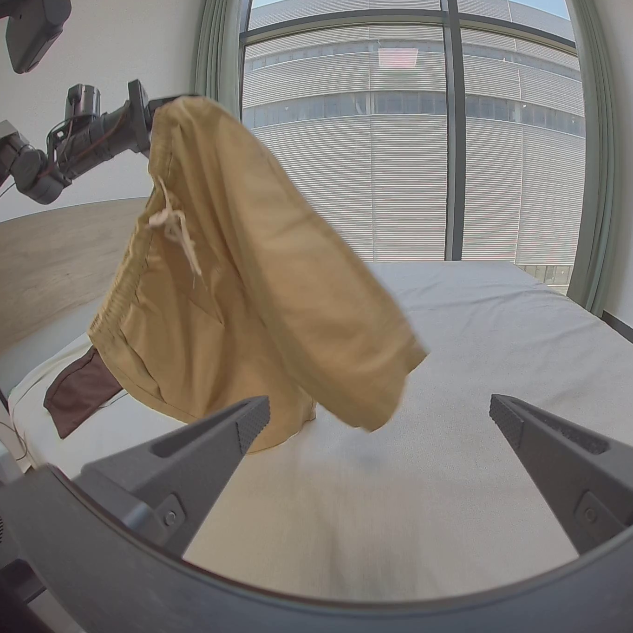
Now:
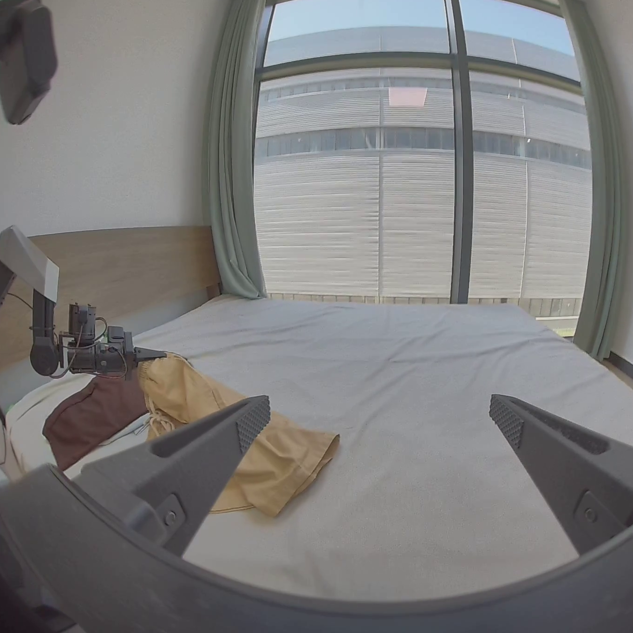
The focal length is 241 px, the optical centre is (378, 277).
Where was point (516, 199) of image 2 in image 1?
[509, 164]
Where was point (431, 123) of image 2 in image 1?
[423, 87]
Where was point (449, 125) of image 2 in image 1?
[442, 89]
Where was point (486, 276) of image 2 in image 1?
[480, 242]
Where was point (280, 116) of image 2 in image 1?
[266, 85]
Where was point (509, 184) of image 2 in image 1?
[502, 149]
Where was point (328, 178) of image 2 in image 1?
[318, 144]
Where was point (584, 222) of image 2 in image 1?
[577, 189]
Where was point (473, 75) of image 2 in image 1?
[466, 35]
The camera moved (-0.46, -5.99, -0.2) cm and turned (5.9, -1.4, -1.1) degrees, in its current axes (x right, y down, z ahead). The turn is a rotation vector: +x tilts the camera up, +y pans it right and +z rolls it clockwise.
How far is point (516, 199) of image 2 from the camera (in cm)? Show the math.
Same point in image 1: (509, 164)
Lens distortion: too large to triangulate
Depth by eye: about 136.6 cm
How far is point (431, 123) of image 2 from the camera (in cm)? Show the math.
Same point in image 1: (423, 87)
Lens distortion: too large to triangulate
Depth by eye: about 141.2 cm
